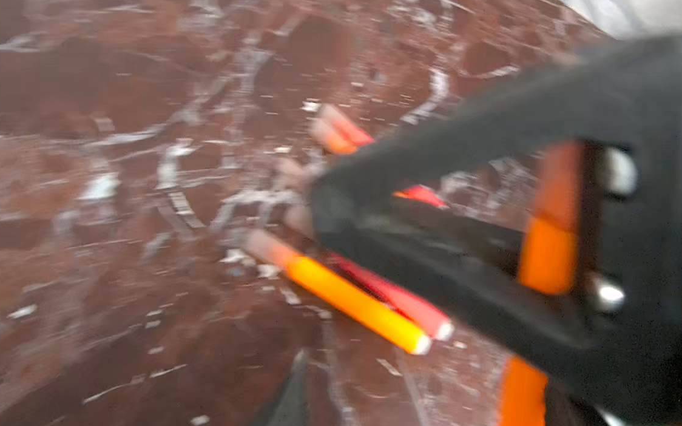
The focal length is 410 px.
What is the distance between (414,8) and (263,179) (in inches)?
10.77

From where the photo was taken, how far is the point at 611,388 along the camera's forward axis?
7.2 centimetres

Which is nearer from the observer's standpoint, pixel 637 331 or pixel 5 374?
pixel 637 331

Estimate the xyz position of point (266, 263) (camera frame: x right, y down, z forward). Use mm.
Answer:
(-46, 30, 297)

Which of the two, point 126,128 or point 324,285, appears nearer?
point 324,285

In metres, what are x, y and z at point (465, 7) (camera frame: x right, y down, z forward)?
(0.153, -0.238, 0.464)

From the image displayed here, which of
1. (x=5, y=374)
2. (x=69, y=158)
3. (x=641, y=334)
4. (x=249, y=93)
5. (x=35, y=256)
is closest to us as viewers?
(x=641, y=334)

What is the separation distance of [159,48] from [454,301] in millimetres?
374

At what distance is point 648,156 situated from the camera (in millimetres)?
57

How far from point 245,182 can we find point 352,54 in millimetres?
167

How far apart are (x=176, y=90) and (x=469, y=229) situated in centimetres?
31.8

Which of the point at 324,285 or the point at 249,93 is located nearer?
the point at 324,285

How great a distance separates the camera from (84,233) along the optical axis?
0.980ft

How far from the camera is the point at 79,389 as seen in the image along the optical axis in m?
0.259

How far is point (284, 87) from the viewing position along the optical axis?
37.2 cm

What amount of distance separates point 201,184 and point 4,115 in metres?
0.140

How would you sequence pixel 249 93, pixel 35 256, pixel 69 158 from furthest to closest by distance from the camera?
pixel 249 93 > pixel 69 158 > pixel 35 256

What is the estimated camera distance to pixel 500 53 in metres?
0.431

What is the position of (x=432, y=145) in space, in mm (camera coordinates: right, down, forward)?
(19, -13, 80)

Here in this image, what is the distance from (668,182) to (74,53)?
0.421 m

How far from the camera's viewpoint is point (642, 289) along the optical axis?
64 mm

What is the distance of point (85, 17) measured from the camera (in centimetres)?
38.6

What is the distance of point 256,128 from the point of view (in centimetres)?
34.8
